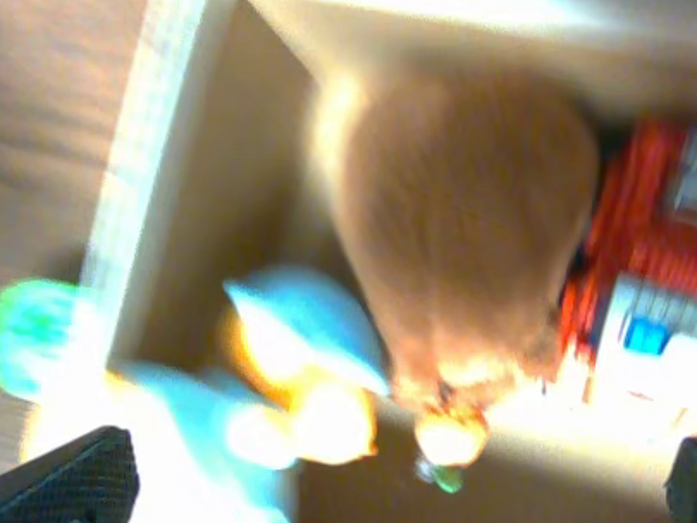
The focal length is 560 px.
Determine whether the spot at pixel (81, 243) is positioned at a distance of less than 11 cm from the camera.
No.
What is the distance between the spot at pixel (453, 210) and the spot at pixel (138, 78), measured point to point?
18 cm.
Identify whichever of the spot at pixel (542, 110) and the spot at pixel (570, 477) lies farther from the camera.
The spot at pixel (570, 477).
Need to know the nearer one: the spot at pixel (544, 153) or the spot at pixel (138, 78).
The spot at pixel (544, 153).
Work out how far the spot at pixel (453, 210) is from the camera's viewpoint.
15 cm.
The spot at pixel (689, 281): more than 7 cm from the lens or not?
Yes.
